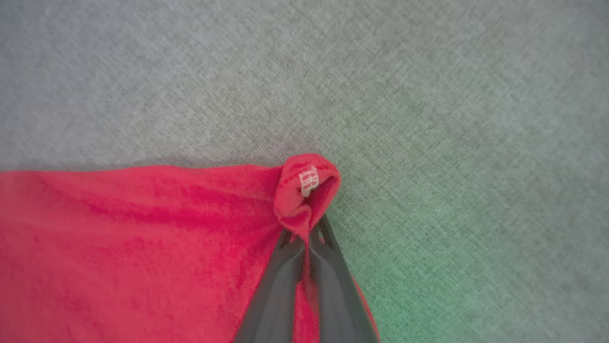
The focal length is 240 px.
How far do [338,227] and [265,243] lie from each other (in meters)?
0.028

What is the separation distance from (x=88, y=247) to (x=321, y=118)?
0.106 metres

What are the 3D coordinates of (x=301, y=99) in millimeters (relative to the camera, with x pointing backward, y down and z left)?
(-84, -25, 1)

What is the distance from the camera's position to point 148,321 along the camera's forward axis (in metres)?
0.092

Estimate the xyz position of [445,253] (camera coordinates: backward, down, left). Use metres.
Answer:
(-0.087, 0.031, -0.053)

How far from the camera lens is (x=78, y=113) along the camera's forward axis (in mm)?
89

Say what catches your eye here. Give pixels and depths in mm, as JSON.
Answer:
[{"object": "garment", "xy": [305, 190], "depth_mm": 76}]

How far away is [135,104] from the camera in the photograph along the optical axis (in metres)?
0.087

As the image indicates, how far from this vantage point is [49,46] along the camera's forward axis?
8.7 cm

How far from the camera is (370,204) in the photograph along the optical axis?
0.086m

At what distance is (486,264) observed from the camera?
0.087 m

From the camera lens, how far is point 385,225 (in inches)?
3.42

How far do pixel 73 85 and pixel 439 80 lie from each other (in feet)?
0.454

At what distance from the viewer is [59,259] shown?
0.307ft

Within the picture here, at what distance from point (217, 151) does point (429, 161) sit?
7.7 centimetres
